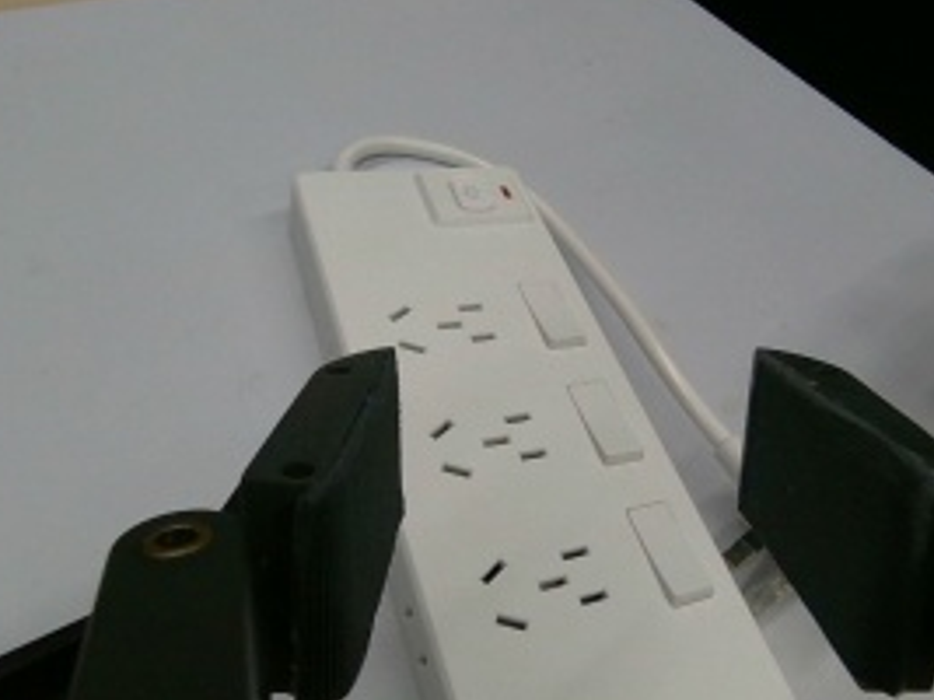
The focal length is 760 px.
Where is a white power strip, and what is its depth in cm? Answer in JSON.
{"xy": [596, 666], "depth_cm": 18.3}
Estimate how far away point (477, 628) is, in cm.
18.2
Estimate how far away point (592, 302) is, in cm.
29.5
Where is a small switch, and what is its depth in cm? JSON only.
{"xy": [676, 568], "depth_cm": 20.3}
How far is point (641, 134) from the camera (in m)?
0.38
